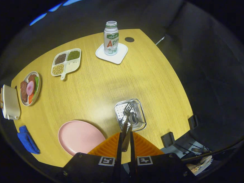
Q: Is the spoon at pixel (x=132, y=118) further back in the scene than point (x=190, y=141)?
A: No
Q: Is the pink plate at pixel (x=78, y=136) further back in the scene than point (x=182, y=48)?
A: No
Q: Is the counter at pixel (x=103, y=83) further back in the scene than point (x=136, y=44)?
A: No
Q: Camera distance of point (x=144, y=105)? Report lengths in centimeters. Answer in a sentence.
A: The depth of point (x=144, y=105) is 35.2 cm.
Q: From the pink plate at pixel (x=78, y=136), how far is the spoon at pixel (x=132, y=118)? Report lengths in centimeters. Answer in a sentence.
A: The actual distance between the pink plate at pixel (x=78, y=136) and the spoon at pixel (x=132, y=118) is close to 22.6 cm.
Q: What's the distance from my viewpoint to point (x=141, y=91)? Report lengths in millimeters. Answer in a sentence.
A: Point (x=141, y=91) sits 373 mm from the camera.
